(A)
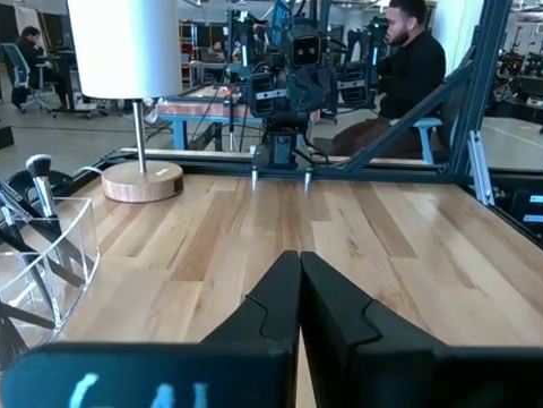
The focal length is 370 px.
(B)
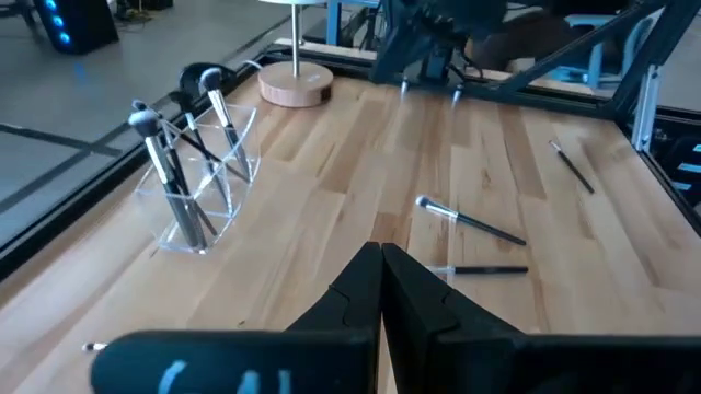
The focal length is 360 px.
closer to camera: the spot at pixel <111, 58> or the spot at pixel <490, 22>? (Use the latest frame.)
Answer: spot at pixel <490, 22>
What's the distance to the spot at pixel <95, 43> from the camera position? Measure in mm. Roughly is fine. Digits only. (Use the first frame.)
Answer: 509
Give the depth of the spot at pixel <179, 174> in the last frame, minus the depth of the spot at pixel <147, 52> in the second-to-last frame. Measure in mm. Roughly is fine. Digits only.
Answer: -171
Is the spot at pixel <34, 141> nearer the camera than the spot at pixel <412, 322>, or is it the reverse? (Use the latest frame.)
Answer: spot at pixel <412, 322>
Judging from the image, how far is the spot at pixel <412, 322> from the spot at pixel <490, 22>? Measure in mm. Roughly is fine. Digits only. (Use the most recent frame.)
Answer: 285
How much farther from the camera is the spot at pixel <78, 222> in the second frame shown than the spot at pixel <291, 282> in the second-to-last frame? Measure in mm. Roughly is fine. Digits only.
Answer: 306
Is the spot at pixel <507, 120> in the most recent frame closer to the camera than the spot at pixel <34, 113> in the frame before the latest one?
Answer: Yes.
